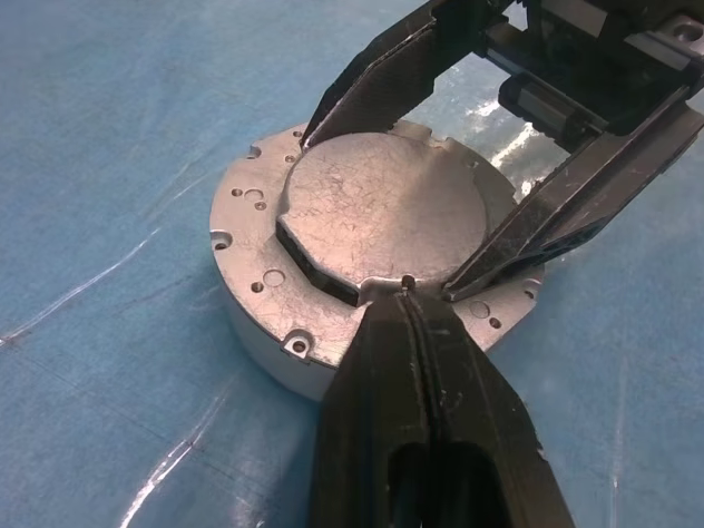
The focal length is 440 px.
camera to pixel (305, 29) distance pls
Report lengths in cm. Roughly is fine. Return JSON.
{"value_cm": 26}

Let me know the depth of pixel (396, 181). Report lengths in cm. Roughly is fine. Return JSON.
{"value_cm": 12}

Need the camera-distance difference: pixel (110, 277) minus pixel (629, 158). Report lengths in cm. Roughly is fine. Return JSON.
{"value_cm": 4}

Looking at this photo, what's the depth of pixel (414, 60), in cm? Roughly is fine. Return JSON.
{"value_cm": 13}

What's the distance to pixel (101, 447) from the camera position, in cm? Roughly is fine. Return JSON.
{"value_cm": 11}

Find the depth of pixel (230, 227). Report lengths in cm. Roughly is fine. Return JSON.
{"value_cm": 12}

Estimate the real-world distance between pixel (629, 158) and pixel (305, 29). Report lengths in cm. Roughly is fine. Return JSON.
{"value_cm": 21}

